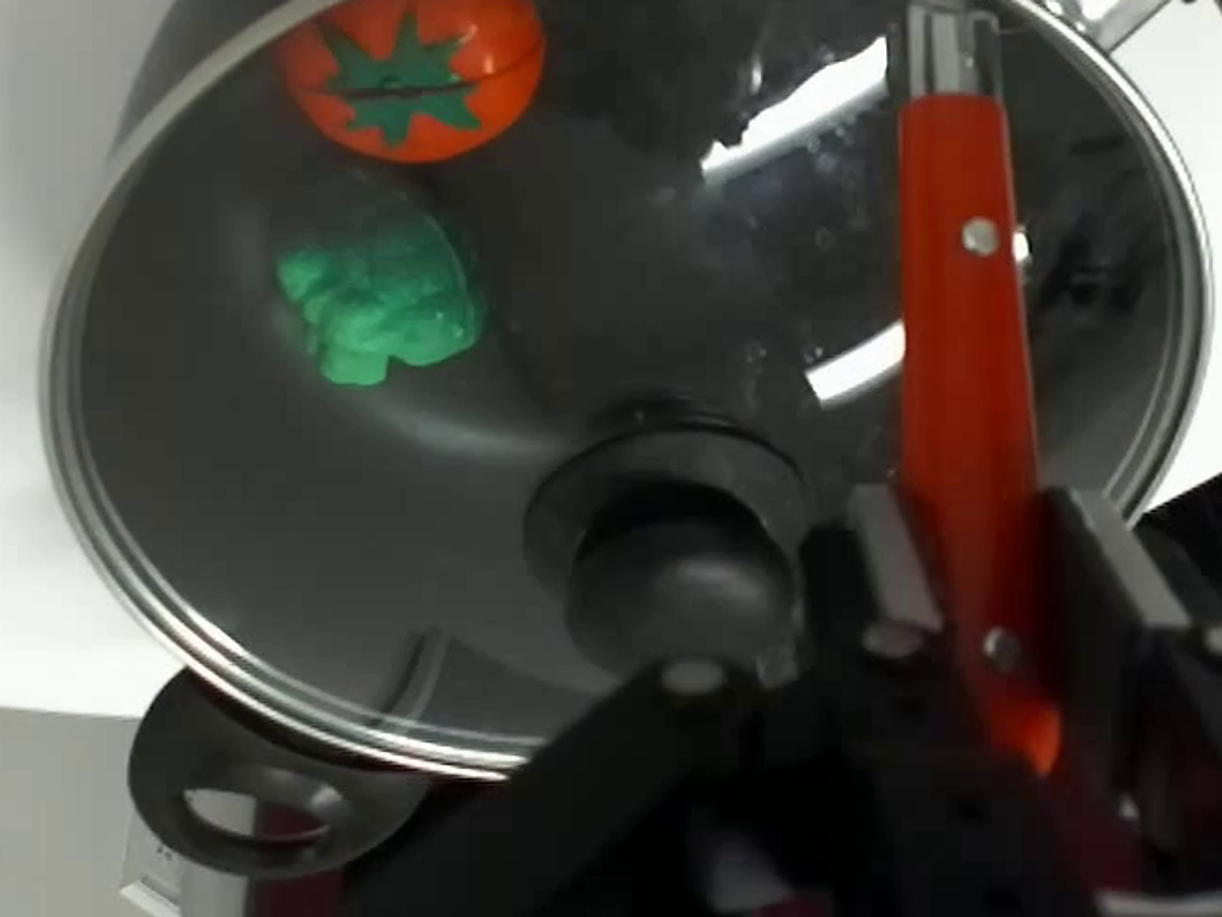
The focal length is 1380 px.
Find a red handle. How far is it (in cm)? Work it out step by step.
Position in the image: (968, 469)
Endpoints: (902, 441), (1034, 429)
Apparent size = sqrt((1034 - 902)^2 + (441 - 429)^2) = 133 px
Physical size ≈ 1.6 cm
Distance from the camera = focal length * physical size / apparent size = 1380 * 1.6 / 133 = 16.6 cm
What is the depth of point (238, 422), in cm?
34.5
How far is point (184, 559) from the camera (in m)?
0.319
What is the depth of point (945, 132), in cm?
18.2
